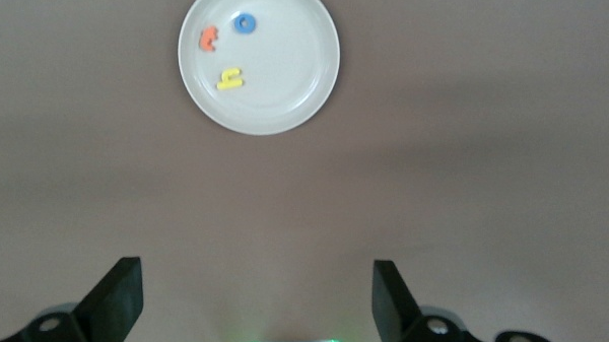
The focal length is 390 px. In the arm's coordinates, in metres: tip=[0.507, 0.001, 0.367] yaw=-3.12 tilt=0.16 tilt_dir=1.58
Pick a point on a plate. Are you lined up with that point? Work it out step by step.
Plate: at (260, 53)
Spot straight below the gripper: (275, 95)
Gap right in the image ≈ -0.019 m
Gap up in the image ≈ 0.055 m
Image right, in the arm's axes = (cos(yaw), sin(yaw)) = (cos(-3.12), sin(-3.12)) = (-1.000, -0.022)
Image up, in the arm's axes = (-sin(yaw), cos(yaw)) = (0.022, -1.000)
Move = gap right × image right + gap up × image up = -0.019 × (-1.000, -0.022) + 0.055 × (0.022, -1.000) = (0.020, -0.055) m
Target = tip + move = (0.507, 0.001) + (0.020, -0.055) = (0.527, -0.054) m
Distance to move = √(0.020² + (-0.055)²) = 0.059 m
Lined up (within 0.02 m)? 0.059 ≥ 0.02, so no
